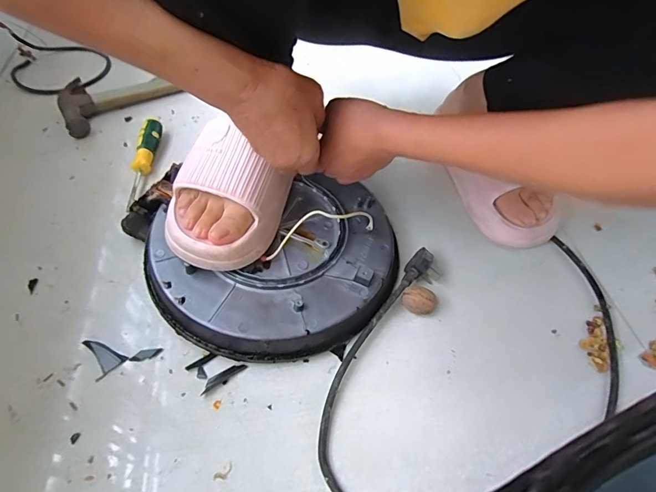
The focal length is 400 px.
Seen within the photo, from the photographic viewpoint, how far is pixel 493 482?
0.325m

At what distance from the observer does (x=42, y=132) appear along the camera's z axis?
598mm

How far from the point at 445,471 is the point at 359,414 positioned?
0.273ft

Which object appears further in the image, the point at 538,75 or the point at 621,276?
the point at 621,276

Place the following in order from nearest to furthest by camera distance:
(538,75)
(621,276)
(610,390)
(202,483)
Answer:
(202,483), (610,390), (538,75), (621,276)

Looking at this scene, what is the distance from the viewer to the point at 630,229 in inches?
20.45

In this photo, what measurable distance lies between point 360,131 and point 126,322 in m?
0.302

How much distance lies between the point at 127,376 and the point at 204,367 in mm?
72

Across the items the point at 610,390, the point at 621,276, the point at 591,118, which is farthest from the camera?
the point at 621,276

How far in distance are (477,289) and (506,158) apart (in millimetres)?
228

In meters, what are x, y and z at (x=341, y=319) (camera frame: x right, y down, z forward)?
(0.013, 0.071, 0.382)

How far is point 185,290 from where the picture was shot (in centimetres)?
38.6

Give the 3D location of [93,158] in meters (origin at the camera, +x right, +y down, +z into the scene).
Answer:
(-0.332, -0.124, 0.564)

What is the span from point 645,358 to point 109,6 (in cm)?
54.7

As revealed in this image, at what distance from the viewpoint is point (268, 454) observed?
0.339 meters

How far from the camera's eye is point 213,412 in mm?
358

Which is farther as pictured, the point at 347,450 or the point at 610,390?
the point at 610,390

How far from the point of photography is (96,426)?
1.139ft

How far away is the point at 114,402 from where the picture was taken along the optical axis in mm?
361

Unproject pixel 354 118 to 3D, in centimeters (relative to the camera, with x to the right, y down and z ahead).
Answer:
(2.2, -10.9, 34.0)

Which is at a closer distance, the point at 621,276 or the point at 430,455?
the point at 430,455

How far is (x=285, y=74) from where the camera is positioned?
293 mm

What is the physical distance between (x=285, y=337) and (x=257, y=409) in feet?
0.226
